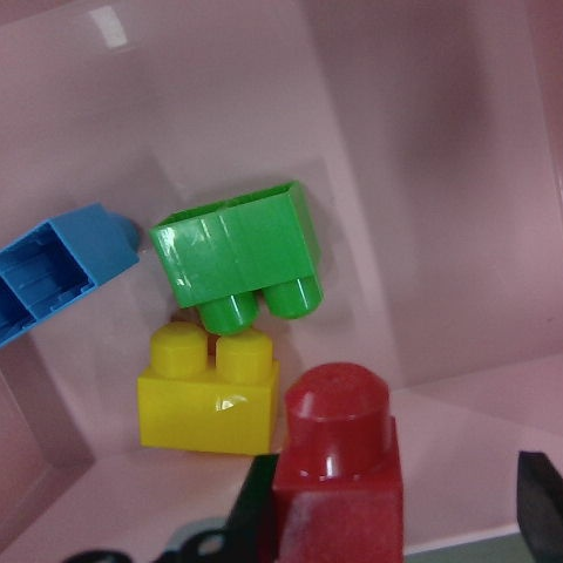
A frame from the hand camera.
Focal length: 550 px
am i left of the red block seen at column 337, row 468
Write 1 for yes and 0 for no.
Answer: 0
